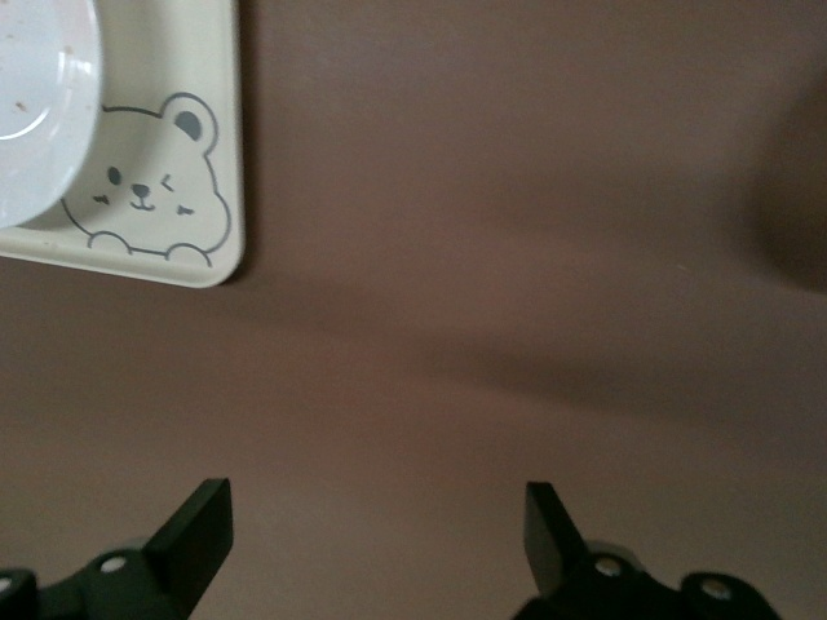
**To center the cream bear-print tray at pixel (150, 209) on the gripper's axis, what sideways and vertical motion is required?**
Left by 14.8 cm / up by 10.5 cm

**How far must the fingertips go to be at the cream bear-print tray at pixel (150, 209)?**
About 23.4 cm

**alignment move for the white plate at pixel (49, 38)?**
Left by 18.9 cm / up by 19.6 cm

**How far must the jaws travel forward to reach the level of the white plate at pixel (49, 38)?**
About 13.3 cm

